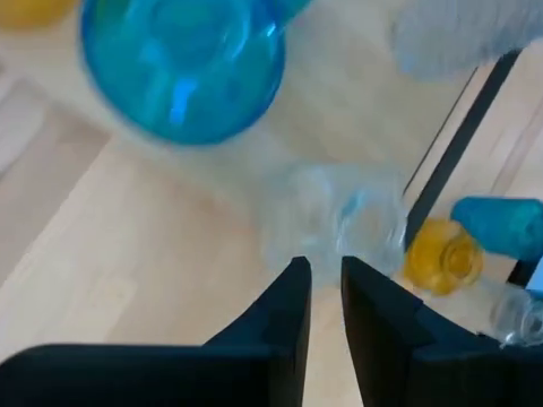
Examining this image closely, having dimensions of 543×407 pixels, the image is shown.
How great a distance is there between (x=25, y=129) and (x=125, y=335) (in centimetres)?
19.7

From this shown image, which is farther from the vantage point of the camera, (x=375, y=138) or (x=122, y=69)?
(x=375, y=138)

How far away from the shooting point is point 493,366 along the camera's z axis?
0.124 ft

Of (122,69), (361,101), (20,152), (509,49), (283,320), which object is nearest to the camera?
(283,320)

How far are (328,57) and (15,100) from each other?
0.262m

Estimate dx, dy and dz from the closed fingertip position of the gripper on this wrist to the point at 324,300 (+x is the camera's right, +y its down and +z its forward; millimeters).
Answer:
(41, 83, 278)

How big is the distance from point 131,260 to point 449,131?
0.283m

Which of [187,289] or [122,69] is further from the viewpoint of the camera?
[187,289]

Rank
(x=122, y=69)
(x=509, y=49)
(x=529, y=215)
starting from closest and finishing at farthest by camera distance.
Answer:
(x=122, y=69)
(x=509, y=49)
(x=529, y=215)

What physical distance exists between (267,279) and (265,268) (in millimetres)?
12

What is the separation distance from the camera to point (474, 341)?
0.059m

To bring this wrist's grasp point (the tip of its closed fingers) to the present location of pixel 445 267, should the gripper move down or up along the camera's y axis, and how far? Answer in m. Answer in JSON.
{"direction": "down", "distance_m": 0.035}

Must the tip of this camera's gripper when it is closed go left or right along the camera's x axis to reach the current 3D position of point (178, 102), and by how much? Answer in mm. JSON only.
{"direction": "left", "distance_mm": 46}

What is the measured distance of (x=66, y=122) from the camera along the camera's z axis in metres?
0.321

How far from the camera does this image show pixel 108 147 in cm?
32.9

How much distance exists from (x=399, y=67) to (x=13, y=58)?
215mm

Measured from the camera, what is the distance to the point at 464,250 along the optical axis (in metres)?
0.313

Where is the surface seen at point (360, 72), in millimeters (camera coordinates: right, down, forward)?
(56, -82, 227)

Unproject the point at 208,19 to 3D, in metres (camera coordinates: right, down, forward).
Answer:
(-0.020, -0.060, 0.121)

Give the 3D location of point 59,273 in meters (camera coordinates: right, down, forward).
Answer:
(-0.183, 0.060, 0.323)

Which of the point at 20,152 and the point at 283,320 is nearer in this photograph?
the point at 283,320

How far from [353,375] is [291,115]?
1.026ft

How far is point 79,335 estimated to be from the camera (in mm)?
329

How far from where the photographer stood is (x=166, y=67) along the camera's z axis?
0.387 ft

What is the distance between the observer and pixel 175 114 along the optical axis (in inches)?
4.90

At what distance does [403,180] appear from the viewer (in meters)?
0.238

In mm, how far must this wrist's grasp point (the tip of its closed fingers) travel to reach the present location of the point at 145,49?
88
